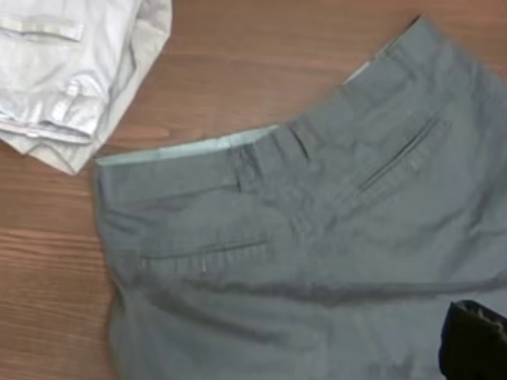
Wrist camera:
Question for the scene: gripper goes 200 mm ahead in its facing direction — is the mid-grey woven shorts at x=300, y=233 still beyond it? Write 1 for yes and 0 for no.

1

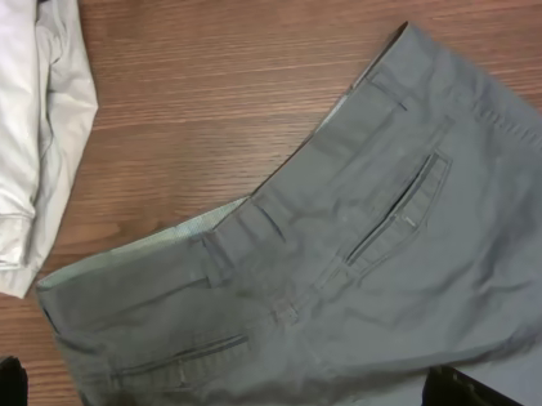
Question for the scene: gripper goes 700 mm ahead in its facing direction — is the slit back pocket at x=398, y=227 still beyond it? Write 1 for yes and 0 for no.

0

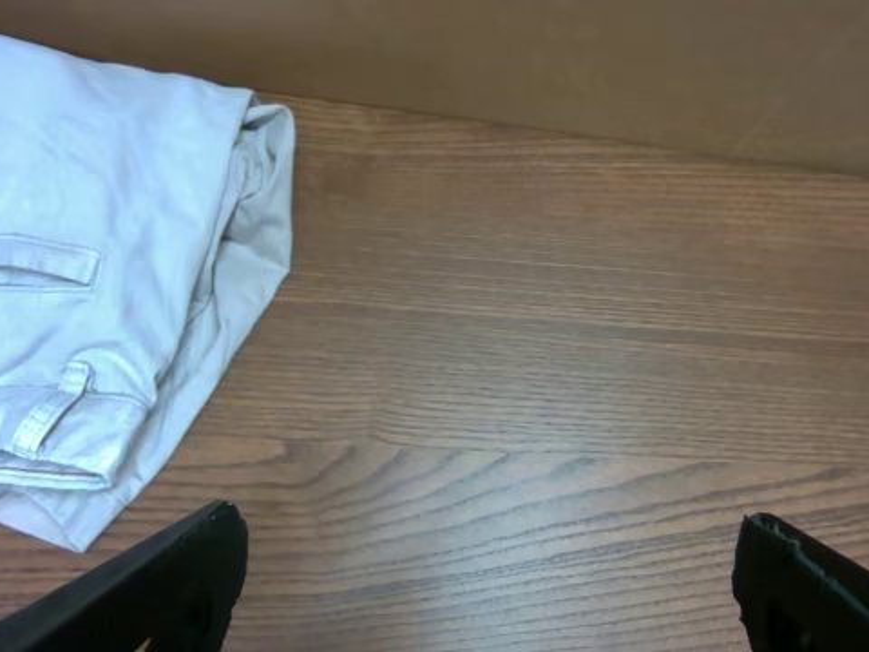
Question for the scene: gripper goes 400 mm ahead in its facing direction — is the light-blue garment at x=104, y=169 still beyond it? Write 1 for yes and 0 for no.

0

